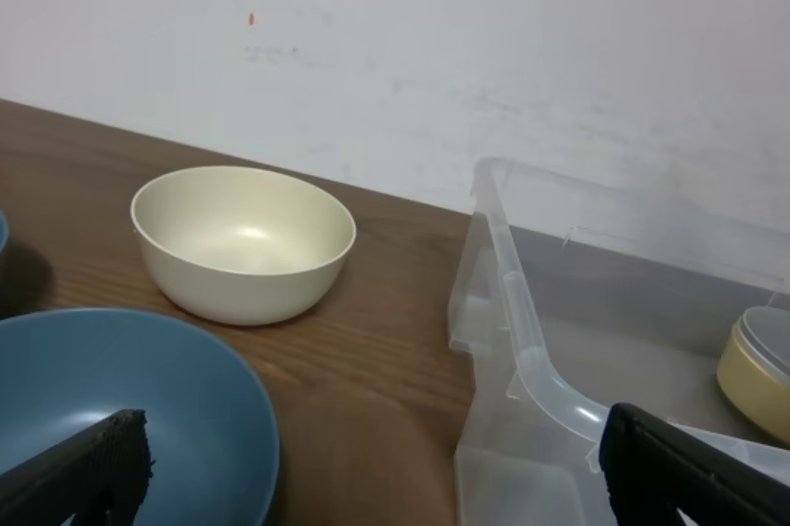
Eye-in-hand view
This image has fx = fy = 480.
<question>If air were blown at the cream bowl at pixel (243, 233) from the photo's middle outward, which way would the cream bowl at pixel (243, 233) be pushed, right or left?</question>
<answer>left</answer>
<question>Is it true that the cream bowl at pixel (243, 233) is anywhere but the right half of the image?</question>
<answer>yes</answer>
